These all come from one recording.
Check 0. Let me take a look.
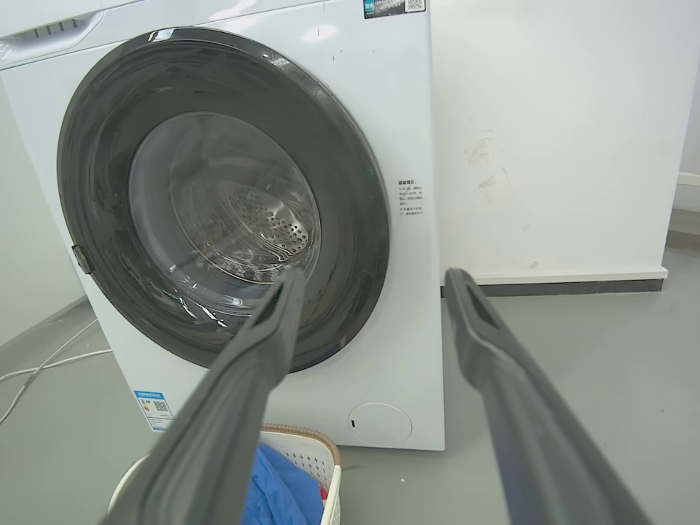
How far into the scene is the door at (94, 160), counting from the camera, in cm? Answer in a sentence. I'd estimate 50.5 cm.
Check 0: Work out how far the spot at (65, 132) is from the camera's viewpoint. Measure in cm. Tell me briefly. Close to 48.1 cm.
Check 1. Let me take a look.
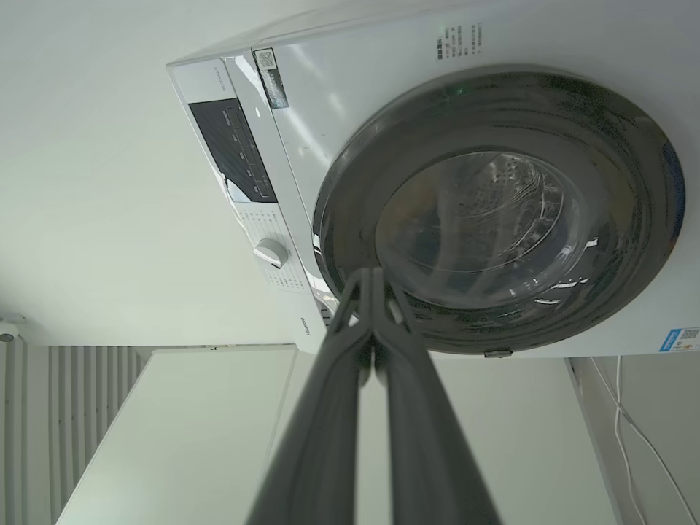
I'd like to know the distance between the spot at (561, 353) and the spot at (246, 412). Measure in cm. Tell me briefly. About 122.5 cm, straight-line.
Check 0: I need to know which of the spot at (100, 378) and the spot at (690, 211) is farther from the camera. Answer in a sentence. That's the spot at (690, 211).
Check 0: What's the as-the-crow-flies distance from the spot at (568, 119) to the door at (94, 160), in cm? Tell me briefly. Somewhere around 101.0 cm.
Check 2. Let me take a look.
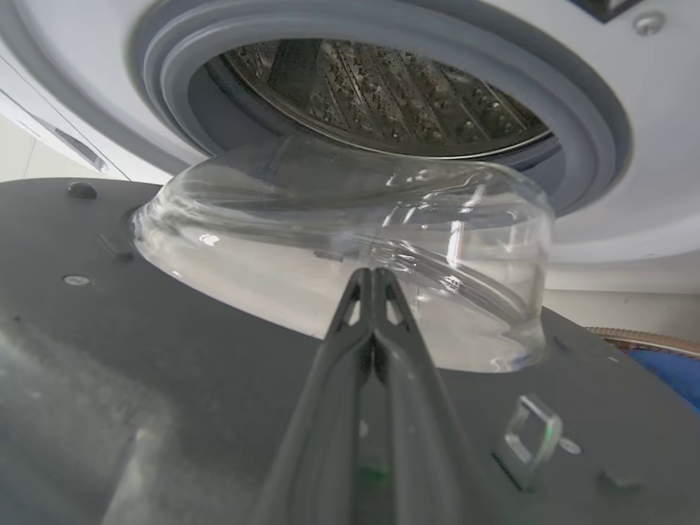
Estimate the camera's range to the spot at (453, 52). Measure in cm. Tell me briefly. 14.1 cm from the camera.
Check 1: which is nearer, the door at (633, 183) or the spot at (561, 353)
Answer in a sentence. That would be the door at (633, 183).
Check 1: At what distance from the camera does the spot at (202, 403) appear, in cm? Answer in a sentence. The depth is 155.1 cm.
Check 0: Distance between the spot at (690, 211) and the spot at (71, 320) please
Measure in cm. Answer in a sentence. That's roughly 238.9 cm.
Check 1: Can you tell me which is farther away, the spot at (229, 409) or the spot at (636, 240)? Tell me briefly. Looks like the spot at (229, 409).
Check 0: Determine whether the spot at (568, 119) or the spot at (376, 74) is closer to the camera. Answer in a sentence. It's the spot at (376, 74).
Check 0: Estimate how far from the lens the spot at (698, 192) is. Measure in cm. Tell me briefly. 127.4 cm or so.
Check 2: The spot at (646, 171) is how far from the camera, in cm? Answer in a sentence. I'd estimate 18.6 cm.
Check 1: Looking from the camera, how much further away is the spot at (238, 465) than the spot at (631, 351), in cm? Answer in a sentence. The gap is 67.1 cm.
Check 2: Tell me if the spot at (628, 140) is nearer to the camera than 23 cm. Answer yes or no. Yes.
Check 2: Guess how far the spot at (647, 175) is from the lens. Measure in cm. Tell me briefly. About 18.9 cm.
